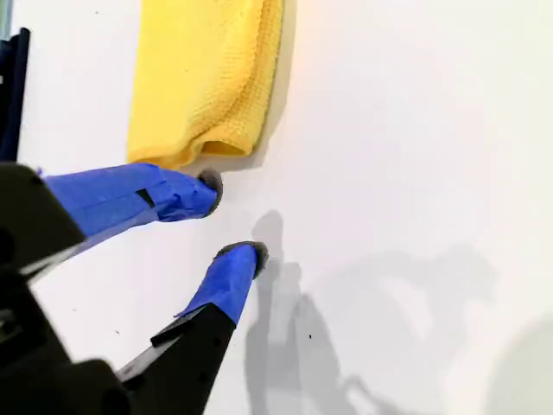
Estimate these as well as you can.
### Find the distance between point (367, 264) and point (327, 262).
a. 6.0cm
b. 2.2cm
c. 3.6cm
b. 2.2cm

### I need to know if point (286, 16) is closer than 10cm to the camera.
a. No
b. Yes
a. No

### Any idea how far point (286, 16) is from point (312, 246)?
a. 29.4cm
b. 13.5cm
b. 13.5cm

### Point (367, 264) — depth?
a. 18.2cm
b. 8.8cm
a. 18.2cm

### What's the camera depth reading for point (327, 262)?
a. 19.6cm
b. 31.7cm
c. 12.2cm
d. 7.5cm
a. 19.6cm

### Give me the depth of point (312, 246).
a. 10.2cm
b. 20.3cm
c. 5.1cm
d. 40.3cm
b. 20.3cm

